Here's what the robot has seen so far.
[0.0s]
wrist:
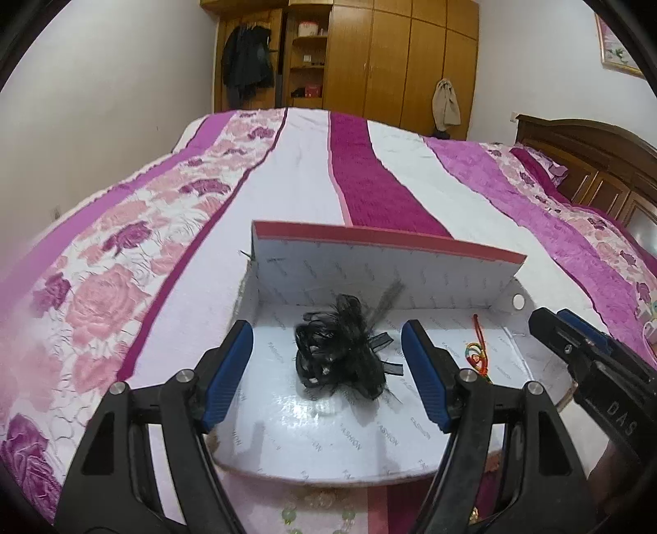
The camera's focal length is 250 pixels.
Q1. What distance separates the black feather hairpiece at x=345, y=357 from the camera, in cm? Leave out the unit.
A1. 15.9

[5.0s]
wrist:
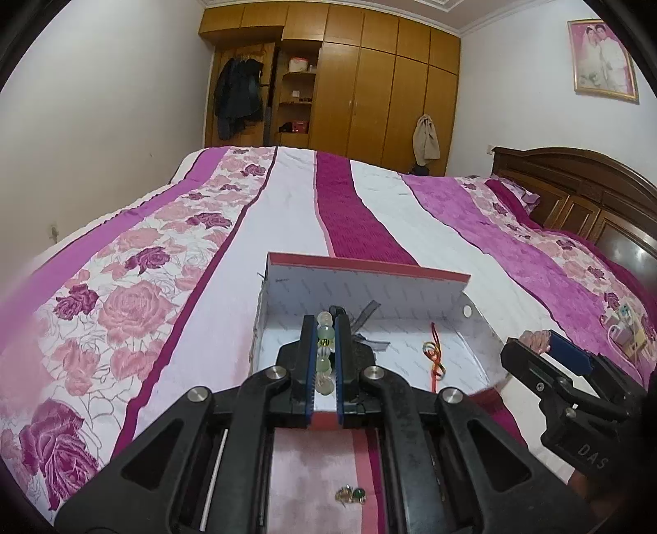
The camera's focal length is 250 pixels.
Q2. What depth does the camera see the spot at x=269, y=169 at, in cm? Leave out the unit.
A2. 104.6

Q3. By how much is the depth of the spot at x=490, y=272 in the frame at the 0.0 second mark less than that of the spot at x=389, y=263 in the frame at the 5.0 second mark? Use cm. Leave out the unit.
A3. 7.4

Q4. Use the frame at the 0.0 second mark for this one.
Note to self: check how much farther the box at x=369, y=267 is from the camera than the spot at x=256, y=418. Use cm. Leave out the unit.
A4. 7.1

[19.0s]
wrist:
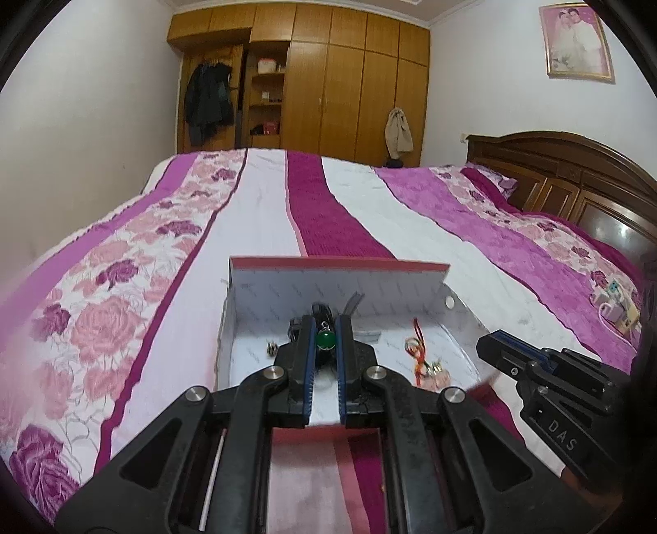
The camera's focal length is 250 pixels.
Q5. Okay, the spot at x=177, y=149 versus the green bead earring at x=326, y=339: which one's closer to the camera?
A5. green bead earring at x=326, y=339

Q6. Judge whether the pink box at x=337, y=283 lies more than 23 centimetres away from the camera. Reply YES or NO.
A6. YES

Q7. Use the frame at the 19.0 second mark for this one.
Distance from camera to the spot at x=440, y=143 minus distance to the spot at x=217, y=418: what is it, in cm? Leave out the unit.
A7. 213.3

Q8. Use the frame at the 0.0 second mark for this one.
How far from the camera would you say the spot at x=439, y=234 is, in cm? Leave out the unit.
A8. 39.4

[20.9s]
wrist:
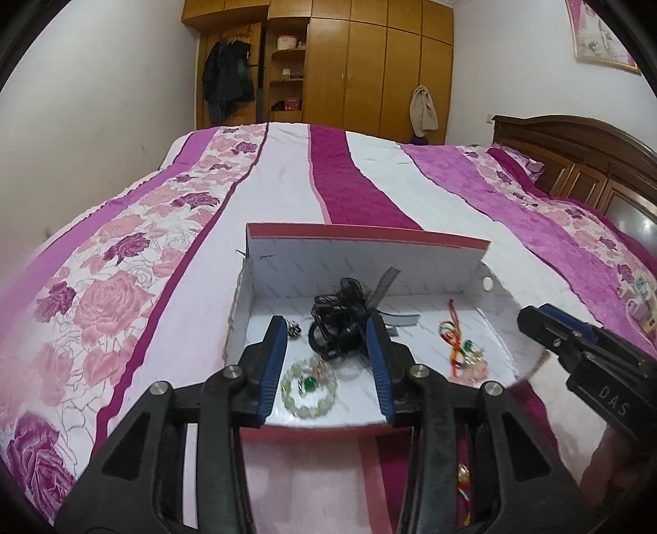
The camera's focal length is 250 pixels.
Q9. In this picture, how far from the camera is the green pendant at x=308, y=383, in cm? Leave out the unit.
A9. 17.9

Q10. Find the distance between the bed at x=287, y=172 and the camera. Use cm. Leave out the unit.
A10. 73.6

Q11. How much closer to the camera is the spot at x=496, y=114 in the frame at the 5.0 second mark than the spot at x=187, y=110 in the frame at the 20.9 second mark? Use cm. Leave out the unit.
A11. 66.2

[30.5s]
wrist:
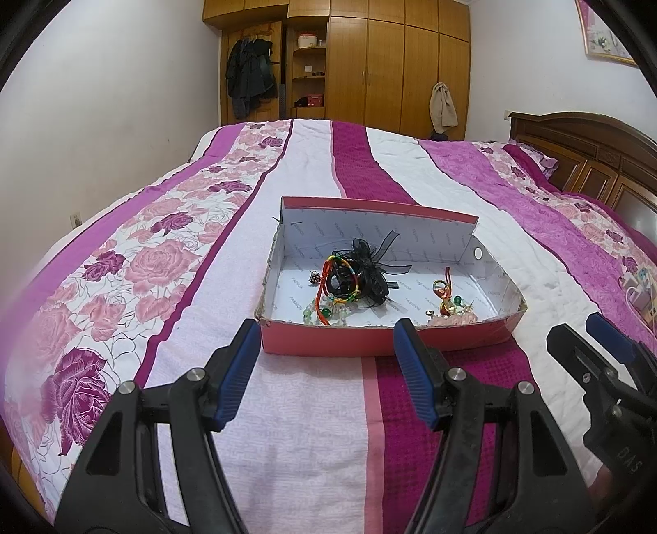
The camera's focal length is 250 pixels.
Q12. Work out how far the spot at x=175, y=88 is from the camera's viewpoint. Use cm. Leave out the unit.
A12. 165.7

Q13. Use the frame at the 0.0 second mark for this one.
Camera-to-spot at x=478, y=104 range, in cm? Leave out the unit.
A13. 187.5

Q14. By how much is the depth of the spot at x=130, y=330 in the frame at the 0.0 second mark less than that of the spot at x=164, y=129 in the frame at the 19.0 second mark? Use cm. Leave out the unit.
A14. 199.8

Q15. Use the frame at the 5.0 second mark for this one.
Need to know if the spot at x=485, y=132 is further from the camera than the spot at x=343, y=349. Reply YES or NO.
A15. YES

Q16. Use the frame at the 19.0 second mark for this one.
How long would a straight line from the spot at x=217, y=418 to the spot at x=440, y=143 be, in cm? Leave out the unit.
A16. 276.8

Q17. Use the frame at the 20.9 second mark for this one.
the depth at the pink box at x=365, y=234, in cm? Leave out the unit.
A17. 23.7

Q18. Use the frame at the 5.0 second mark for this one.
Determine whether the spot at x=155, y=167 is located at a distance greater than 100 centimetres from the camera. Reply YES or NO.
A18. YES

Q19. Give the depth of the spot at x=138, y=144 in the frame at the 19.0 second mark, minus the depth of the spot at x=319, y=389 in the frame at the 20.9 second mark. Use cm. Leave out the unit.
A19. 155.4

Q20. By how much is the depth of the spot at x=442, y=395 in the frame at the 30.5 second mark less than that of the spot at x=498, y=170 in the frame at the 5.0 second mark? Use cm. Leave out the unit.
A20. 152.4

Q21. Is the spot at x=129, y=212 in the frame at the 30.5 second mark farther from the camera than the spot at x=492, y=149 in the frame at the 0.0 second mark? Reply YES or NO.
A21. NO

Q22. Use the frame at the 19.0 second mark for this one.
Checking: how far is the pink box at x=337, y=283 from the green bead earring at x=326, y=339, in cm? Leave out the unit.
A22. 17.5

